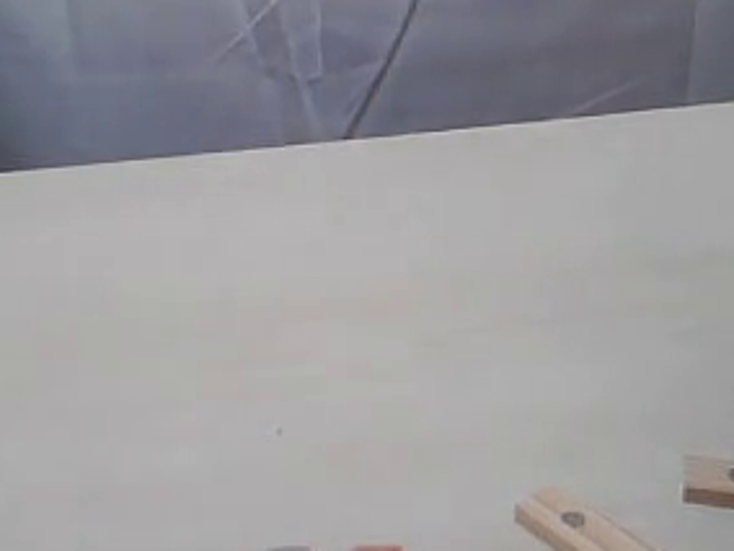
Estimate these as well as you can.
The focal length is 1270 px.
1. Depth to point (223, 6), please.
806 mm
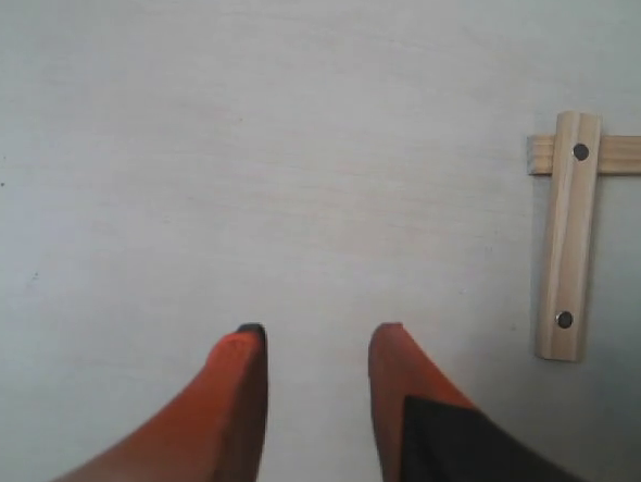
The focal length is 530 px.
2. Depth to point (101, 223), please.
216 mm
